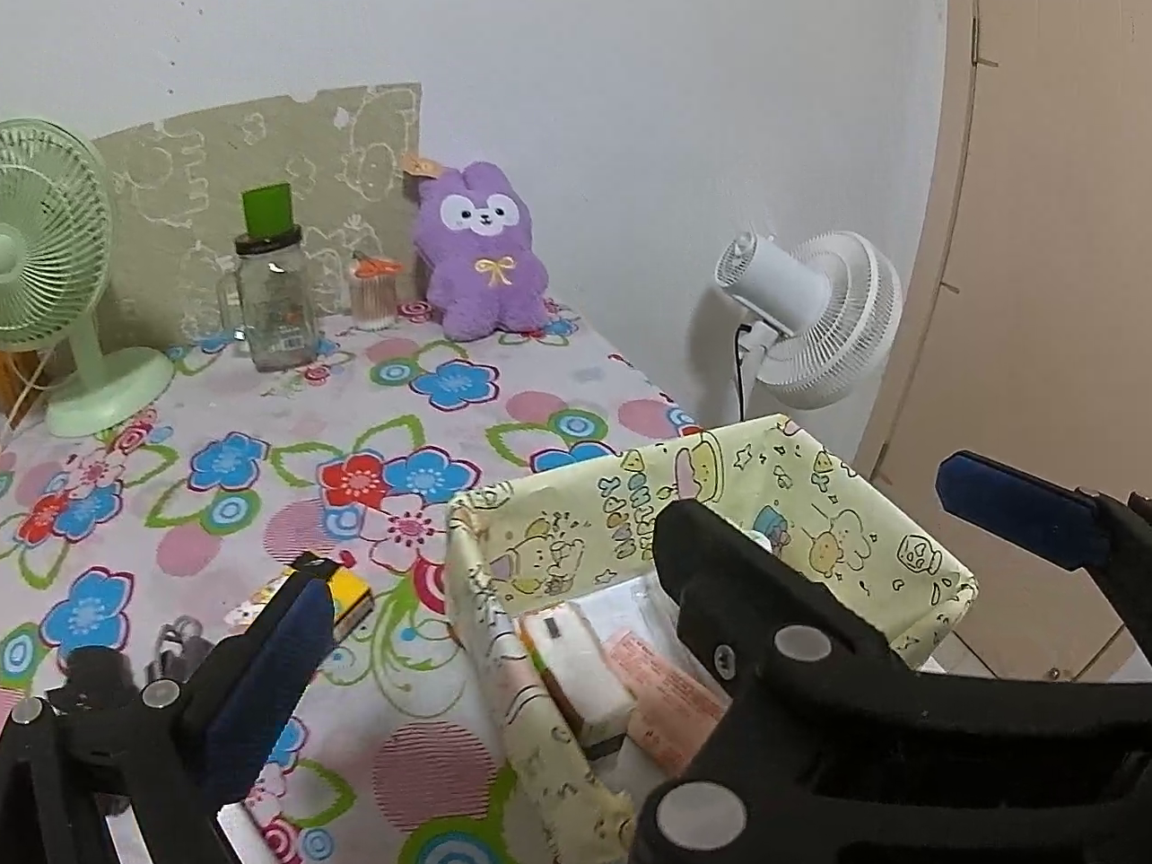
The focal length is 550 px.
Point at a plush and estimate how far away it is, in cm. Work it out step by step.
Position in the image: (470, 230)
Edge pixels: (429, 264), (531, 240)
Size in the image = sqrt((531 - 429)^2 + (264 - 240)^2) = 105 px
Actual size ≈ 11.9 cm
Depth = focal length * actual size / size in the image = 550 * 11.9 / 105 = 62.3 cm
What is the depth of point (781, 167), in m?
0.813
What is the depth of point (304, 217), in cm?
58.6
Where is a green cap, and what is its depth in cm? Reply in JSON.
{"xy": [266, 205], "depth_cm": 45.2}
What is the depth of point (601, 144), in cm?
68.7
